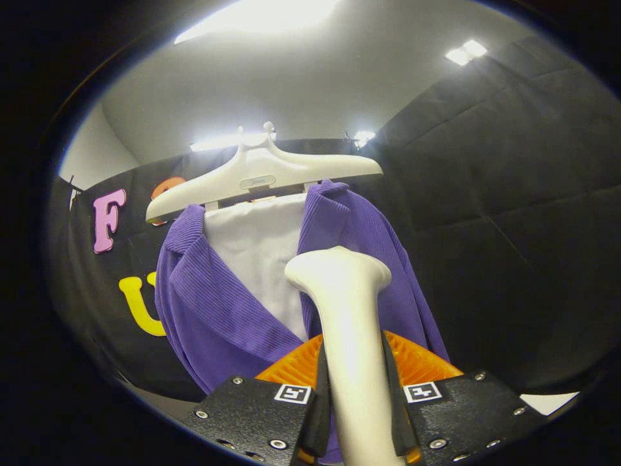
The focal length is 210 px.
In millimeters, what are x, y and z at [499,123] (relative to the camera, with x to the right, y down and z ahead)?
(511, -386, 345)

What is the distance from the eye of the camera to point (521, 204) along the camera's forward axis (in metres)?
0.334

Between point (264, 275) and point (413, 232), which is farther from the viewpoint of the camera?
point (413, 232)

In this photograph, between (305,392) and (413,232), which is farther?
(413,232)

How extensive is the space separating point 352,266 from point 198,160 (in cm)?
107.0

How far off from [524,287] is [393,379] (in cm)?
59.1

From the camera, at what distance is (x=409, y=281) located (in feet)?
0.862

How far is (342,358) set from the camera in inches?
3.74

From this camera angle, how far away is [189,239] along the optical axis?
0.223 meters

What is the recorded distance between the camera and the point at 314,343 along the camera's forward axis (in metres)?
0.119

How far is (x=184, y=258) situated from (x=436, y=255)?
750mm

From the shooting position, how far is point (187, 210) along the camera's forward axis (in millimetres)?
256

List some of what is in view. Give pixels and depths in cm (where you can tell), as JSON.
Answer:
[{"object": "white garment steamer", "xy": [344, 310], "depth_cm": 12.1}, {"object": "white hanger", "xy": [260, 175]}, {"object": "purple ribbed jacket", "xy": [215, 310], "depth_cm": 19.9}]

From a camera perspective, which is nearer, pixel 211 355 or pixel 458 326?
pixel 211 355

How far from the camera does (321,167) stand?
31.7cm

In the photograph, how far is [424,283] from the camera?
72.8cm

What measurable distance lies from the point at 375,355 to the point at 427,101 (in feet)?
3.159

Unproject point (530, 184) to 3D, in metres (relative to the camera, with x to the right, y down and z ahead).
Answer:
(0.533, -0.157, 0.297)
